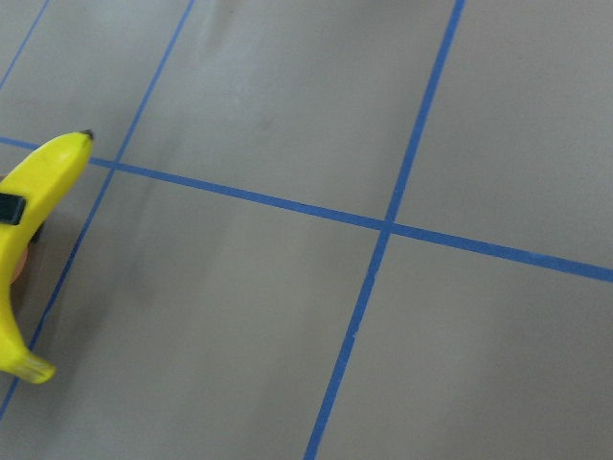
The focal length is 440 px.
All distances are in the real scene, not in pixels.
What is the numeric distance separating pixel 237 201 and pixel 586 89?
1.121 feet

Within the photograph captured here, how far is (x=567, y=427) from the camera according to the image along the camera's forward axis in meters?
0.30

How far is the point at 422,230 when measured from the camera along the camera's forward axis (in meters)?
0.39

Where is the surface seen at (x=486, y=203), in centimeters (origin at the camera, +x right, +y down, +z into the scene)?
(15.1, -2.1, 37.3)

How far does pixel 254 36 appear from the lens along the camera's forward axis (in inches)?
21.61

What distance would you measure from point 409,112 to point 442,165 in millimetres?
67

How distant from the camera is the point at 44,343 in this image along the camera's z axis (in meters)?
0.54

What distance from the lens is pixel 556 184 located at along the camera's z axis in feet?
1.16

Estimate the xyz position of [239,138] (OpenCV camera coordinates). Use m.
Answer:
(-0.077, -0.104, 0.509)

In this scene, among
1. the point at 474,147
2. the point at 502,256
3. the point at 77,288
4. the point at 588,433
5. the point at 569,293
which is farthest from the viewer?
the point at 77,288

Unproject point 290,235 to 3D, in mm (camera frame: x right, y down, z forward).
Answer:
(-16, 7, 442)

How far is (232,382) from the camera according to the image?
0.42 meters

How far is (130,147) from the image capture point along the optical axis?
0.58m

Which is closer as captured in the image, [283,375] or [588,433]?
[588,433]

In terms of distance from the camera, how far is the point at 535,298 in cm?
33.7

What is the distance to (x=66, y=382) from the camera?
1.660 ft

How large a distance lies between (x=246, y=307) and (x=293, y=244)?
7.7 cm

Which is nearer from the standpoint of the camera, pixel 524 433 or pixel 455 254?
pixel 524 433

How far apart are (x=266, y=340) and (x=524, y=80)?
0.33 meters

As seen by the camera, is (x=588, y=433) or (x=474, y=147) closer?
(x=588, y=433)

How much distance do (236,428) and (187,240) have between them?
0.21 metres

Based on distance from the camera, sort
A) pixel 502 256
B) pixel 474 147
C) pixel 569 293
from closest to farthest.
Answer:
pixel 569 293, pixel 502 256, pixel 474 147
